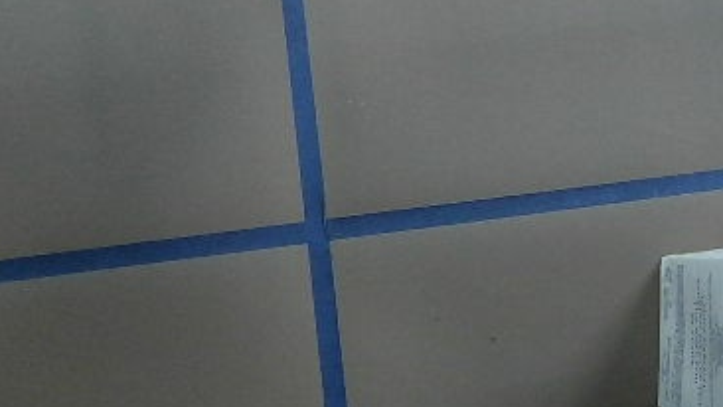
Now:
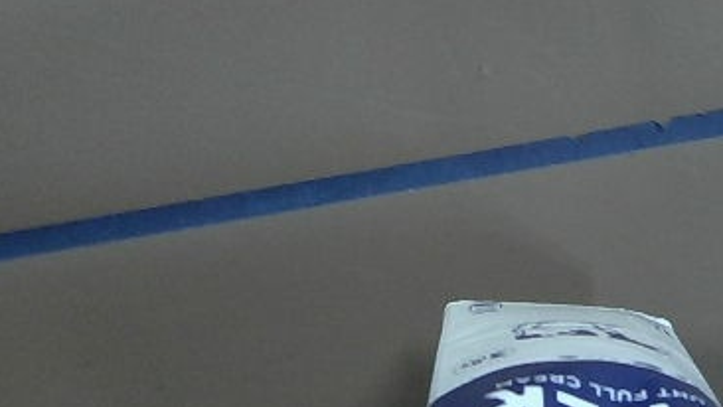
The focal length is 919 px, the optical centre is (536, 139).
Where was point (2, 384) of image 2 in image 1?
[369, 332]
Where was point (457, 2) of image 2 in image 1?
[722, 59]
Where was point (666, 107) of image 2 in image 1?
out of view
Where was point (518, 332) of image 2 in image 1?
out of view
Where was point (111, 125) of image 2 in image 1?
[469, 134]
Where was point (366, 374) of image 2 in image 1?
[649, 333]
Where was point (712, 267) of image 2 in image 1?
out of view
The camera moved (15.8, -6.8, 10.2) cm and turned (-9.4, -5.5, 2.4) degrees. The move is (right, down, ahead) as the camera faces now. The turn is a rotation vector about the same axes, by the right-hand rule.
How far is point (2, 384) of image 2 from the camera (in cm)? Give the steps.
Match in image 1: (369, 332)
Lens distortion: small
Without the rotation = (369, 332) rotated by (9.4, 5.5, -2.4) degrees = (466, 182)
Parallax in x = 466 − 2 = 464 px
Pixels from centre = 466 − 536 = -70 px
Depth = (focal length × move right − pixels from centre × move ahead) ÷ parallax = (919 × 15.8 − (-70) × 10.2) ÷ 464 = (14520.2 − (-714)) ÷ 464 = 15234.2 ÷ 464 = 32.8 cm
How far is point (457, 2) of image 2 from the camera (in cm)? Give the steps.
Match in image 1: (722, 59)
Lens distortion: small
Without the rotation = (722, 59) rotated by (9.4, 5.5, -2.4) degrees = (816, -111)
Parallax in x = 816 − 457 = 359 px
Pixels from centre = 816 − 536 = 280 px
Depth = (focal length × move right − pixels from centre × move ahead) ÷ parallax = (919 × 15.8 − 280 × 10.2) ÷ 359 = (14520.2 − 2856) ÷ 359 = 11664.2 ÷ 359 = 32.5 cm
